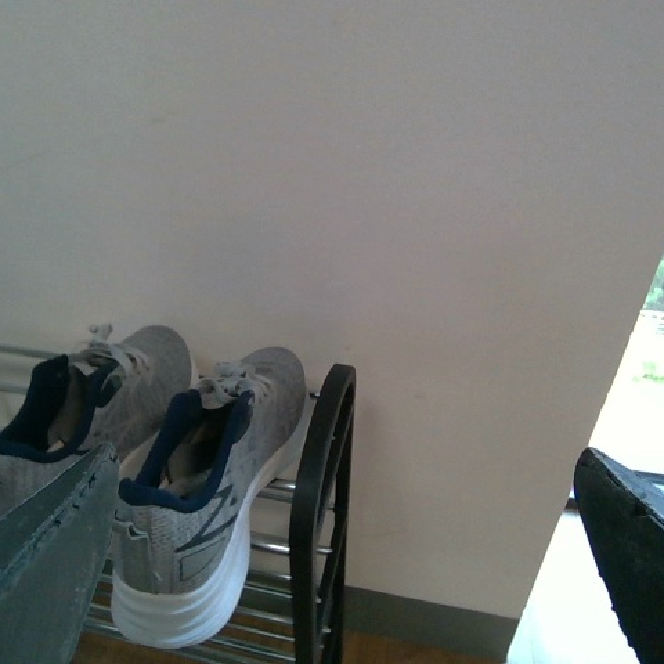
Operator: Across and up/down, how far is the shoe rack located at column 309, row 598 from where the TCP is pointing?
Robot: Left 0.3 centimetres, down 31.3 centimetres
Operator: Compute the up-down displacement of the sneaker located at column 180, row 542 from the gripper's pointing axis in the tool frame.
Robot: Down 17.0 centimetres
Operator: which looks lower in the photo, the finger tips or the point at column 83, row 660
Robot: The point at column 83, row 660
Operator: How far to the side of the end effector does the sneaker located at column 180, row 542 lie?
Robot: Left 7.3 centimetres
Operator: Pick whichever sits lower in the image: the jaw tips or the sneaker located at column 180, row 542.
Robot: The sneaker located at column 180, row 542
